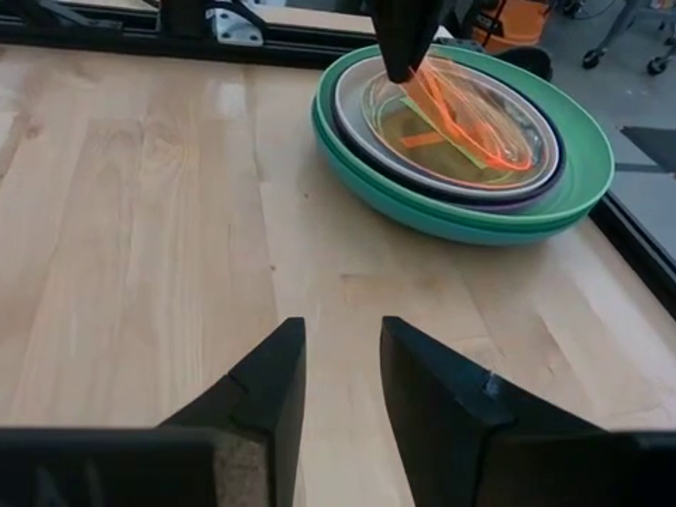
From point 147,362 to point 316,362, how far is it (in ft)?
0.306

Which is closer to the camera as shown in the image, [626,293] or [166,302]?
[166,302]

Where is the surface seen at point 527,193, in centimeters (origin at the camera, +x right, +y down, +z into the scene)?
(13.1, -4.2, 33.0)

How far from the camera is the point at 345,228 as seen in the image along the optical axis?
34.6 centimetres

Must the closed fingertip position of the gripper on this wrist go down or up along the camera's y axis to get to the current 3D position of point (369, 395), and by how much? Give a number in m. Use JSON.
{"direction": "down", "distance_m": 0.060}

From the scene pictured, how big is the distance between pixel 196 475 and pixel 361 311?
0.262 metres

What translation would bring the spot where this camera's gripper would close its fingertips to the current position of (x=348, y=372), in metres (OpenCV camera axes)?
(0.005, 0.049, 0.152)

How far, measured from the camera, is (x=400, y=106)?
37.2 cm

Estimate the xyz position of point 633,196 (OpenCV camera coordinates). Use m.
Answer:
(1.219, -0.237, 2.002)

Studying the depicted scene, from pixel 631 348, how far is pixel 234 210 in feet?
0.954

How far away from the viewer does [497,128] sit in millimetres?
373

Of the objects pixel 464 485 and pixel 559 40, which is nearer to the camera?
pixel 464 485

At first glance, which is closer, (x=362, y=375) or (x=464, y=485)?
(x=464, y=485)

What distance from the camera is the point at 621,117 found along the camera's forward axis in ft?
8.223

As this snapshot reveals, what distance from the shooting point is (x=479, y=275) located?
0.342 metres

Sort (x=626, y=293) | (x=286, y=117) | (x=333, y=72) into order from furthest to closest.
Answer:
(x=286, y=117), (x=333, y=72), (x=626, y=293)

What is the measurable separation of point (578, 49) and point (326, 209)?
3352mm

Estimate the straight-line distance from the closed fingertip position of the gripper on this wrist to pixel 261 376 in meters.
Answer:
0.040

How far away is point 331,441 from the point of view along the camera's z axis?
0.761 ft

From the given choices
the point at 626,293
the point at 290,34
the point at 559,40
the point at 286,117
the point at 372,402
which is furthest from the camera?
the point at 559,40

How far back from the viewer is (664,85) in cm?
293.1

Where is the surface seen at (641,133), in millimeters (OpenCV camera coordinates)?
(1516, -605, 2423)

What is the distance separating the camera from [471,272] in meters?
0.343

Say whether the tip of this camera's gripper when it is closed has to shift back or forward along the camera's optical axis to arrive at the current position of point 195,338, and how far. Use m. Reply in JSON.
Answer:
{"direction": "forward", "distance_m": 0.144}

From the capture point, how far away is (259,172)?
0.369m

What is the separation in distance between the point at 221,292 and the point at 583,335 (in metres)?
0.244

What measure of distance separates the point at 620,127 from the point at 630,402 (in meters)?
2.570
